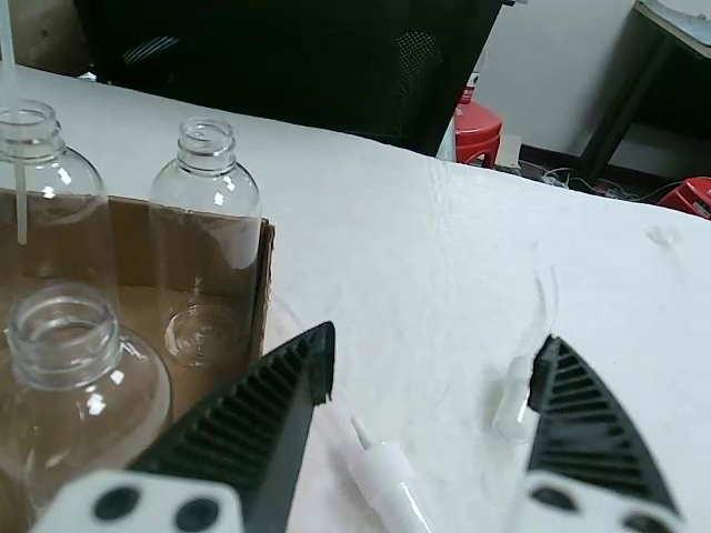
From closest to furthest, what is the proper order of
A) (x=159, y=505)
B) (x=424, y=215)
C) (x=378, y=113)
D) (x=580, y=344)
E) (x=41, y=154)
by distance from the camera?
(x=159, y=505)
(x=41, y=154)
(x=580, y=344)
(x=424, y=215)
(x=378, y=113)

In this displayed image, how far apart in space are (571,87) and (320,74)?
152.5 centimetres

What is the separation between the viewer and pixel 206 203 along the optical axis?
17.3 cm

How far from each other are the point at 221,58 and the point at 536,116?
1.57 meters

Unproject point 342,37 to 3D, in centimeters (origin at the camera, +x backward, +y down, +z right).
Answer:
(-48.1, -22.0, -2.2)

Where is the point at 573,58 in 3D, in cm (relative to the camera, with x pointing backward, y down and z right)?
(-170.0, -70.5, 70.2)

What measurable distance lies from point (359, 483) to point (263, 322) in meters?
0.07

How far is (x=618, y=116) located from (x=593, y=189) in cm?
25.7

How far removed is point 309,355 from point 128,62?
0.56 metres

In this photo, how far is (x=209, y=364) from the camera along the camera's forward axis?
228mm

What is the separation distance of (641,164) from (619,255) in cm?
177.1

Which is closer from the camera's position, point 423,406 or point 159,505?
point 159,505

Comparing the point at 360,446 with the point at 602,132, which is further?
the point at 602,132

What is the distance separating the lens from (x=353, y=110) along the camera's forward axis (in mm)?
550

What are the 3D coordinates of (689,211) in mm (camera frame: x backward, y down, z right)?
(-1224, -135, 787)

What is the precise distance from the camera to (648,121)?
169.3cm

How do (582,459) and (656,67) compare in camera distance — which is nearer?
(582,459)

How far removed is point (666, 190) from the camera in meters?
1.92

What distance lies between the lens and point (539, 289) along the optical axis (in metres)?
0.33

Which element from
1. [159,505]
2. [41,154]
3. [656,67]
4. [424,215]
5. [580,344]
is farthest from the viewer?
[656,67]

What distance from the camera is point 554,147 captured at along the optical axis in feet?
6.24

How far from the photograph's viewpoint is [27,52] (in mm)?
1126

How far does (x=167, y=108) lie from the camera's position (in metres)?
0.40
